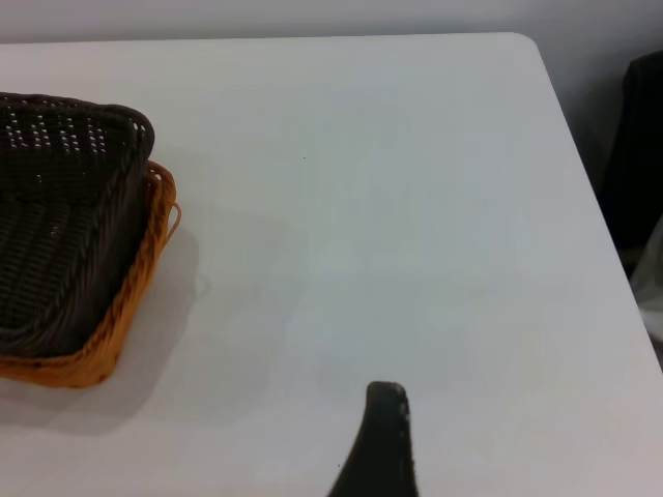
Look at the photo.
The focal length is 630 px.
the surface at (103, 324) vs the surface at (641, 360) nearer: the surface at (103, 324)
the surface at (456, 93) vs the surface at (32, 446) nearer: the surface at (32, 446)
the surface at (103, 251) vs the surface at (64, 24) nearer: the surface at (103, 251)
